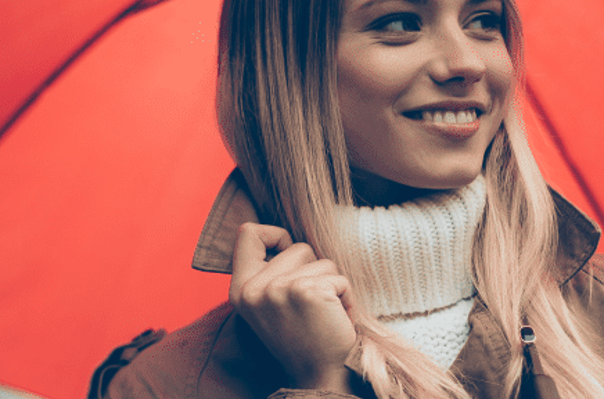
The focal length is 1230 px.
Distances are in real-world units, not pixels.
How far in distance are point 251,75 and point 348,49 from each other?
21 centimetres

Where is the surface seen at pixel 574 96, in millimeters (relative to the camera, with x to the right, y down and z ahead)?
(578, -219, 2630)

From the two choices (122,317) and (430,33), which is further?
(122,317)

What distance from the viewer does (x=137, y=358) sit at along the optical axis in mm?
2071

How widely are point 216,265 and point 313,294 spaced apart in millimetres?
303

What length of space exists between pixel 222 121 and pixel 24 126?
0.62 m

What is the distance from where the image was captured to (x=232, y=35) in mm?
2114

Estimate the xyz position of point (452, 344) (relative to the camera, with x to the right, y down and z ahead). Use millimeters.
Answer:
(235, 226, 1927)

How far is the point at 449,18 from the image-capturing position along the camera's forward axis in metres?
1.94

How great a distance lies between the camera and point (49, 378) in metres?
2.69

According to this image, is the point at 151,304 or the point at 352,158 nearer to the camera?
the point at 352,158

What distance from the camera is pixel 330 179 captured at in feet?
6.46

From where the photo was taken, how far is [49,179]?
262cm

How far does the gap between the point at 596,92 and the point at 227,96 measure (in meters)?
0.90

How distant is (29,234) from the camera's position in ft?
8.68

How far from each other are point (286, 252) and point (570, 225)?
1.61 ft

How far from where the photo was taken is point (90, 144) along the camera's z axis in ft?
8.65

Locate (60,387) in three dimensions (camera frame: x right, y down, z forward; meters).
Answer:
(-0.53, 0.41, 2.69)

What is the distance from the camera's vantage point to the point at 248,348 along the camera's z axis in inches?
76.0

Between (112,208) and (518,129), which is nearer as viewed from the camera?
(518,129)

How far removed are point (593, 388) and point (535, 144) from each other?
0.98 m
